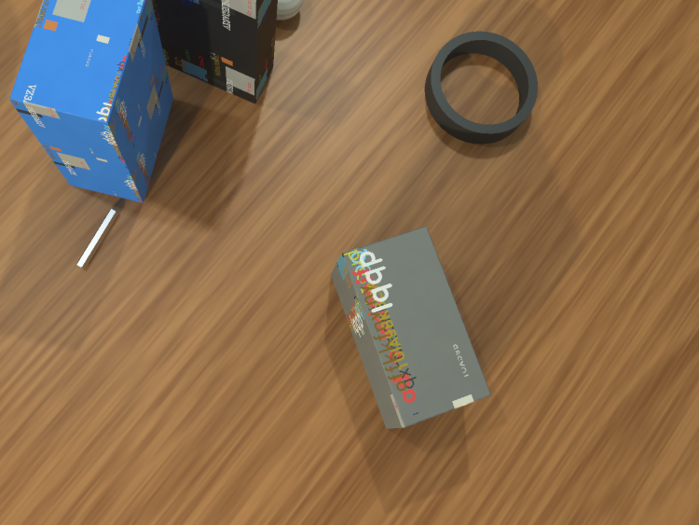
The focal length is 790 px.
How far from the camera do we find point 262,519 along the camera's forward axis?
0.585 meters

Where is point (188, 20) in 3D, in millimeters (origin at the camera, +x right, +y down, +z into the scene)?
(-114, -172, 561)

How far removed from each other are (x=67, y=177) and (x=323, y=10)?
25.9 cm

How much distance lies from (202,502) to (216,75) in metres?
0.331

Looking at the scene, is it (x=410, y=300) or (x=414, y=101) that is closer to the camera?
(x=410, y=300)

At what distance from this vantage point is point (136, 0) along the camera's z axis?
0.484 meters

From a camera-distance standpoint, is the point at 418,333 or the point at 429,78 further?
the point at 429,78

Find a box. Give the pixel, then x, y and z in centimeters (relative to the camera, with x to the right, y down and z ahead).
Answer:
[97, 87], at (-15.0, -10.4, 46.9)

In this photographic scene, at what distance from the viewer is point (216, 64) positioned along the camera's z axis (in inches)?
24.10

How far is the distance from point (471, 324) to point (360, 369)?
0.098 meters

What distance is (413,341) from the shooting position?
0.551 meters

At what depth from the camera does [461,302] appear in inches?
25.21

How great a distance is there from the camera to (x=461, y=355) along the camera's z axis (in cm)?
55.3

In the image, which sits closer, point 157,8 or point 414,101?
point 157,8

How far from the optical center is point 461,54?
2.256ft

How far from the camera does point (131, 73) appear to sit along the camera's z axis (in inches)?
19.47

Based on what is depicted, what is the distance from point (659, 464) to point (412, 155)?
12.63 inches

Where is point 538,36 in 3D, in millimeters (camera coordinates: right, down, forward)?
(168, -200, 701)
